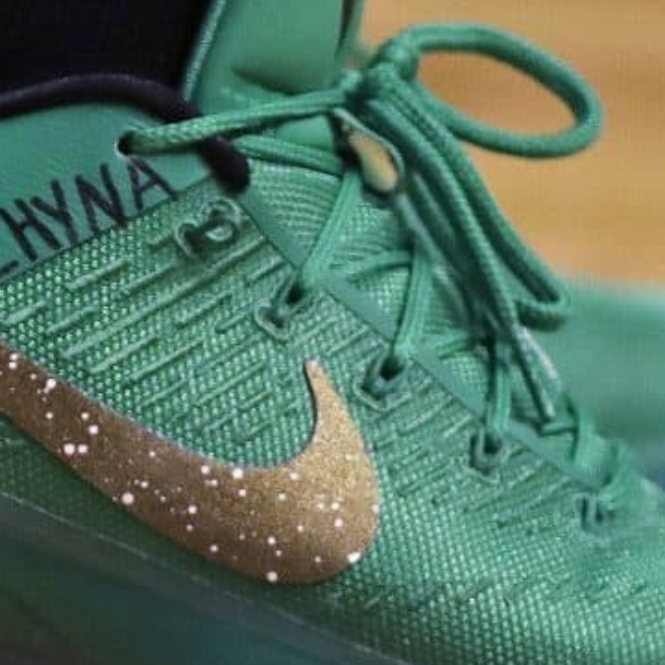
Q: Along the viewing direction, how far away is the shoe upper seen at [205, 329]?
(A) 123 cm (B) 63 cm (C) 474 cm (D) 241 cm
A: (B)
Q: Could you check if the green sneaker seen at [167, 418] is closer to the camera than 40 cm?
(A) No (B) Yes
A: (A)
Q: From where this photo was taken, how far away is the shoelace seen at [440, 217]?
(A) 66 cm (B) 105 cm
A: (A)
